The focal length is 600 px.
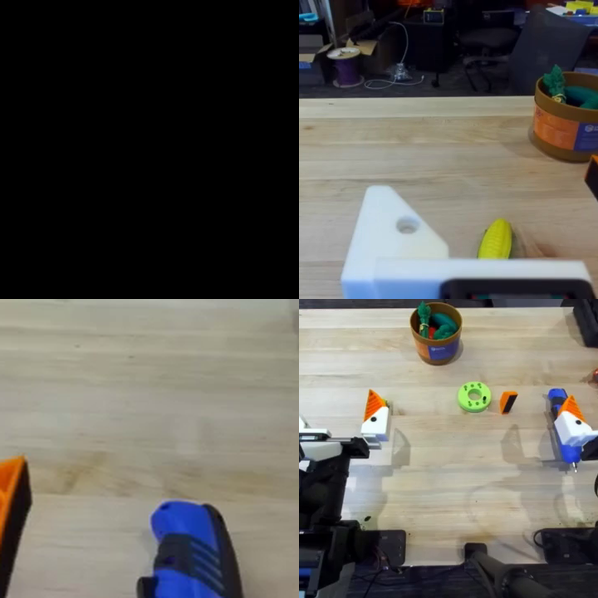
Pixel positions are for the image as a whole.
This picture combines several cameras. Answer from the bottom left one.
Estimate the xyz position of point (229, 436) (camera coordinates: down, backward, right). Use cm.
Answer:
(-0.9, -44.6, 6.0)

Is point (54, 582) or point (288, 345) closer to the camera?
point (54, 582)

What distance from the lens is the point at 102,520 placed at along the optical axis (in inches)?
15.16

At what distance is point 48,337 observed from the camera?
0.565 metres

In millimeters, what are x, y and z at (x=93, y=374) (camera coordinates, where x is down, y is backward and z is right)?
(-63, -514, -47)

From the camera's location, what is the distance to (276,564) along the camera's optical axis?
0.355 m

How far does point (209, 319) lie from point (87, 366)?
0.463ft

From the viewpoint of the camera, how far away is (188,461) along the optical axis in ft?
1.399

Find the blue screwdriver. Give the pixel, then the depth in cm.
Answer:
(193,597), 29.4 cm

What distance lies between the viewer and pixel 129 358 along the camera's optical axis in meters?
0.534

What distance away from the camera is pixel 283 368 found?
1.700ft

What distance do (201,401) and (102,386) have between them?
0.279ft

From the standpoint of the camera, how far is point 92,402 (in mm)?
485

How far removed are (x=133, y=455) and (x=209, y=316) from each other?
22.0cm

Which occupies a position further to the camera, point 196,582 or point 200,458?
point 200,458

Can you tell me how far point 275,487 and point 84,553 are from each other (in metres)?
0.137

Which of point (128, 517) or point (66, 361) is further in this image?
point (66, 361)

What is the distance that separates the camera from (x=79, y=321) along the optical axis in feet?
1.933
